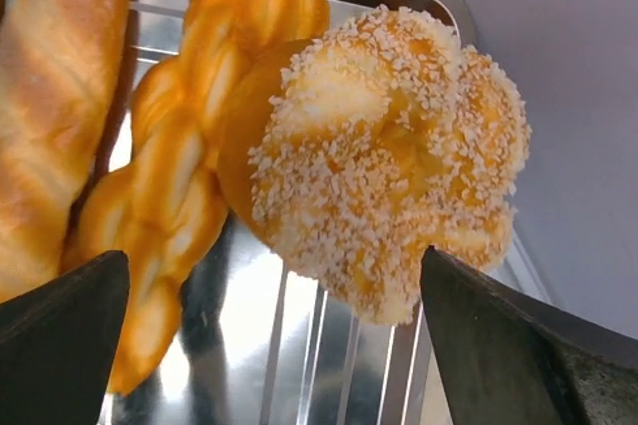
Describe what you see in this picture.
Several golden-brown breads sit on a shiny metal surface with raised lines, including a long loaf, a braided one and a rounded one with pale, crumbly bits on top. Two dark gripper fingers reach in from the lower left and lower right. A plain greyish area fills the right side.
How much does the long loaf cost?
Can't tell from the photo.
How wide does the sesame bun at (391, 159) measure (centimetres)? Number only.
12.1
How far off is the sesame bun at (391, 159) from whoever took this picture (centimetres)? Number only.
18.5
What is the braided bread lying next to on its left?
It is lying next to a long, smooth loaf.
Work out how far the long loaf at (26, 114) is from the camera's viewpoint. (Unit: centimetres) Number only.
20.0
